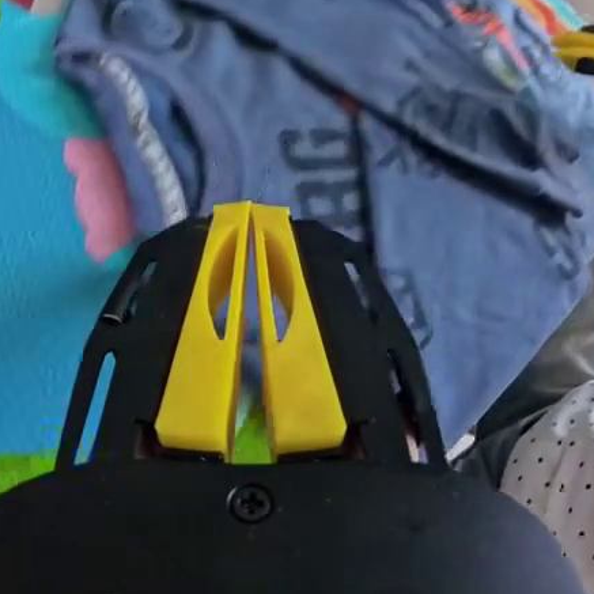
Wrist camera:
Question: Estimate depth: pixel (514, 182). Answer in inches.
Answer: Around 12.2 inches.

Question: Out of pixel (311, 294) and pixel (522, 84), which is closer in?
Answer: Pixel (311, 294).

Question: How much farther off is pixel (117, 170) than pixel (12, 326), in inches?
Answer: Around 1.7 inches.

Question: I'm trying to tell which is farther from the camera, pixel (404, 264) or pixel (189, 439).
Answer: Pixel (404, 264).

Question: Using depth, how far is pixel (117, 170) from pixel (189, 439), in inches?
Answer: Around 8.6 inches.

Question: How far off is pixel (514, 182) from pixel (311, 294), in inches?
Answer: Around 12.2 inches.

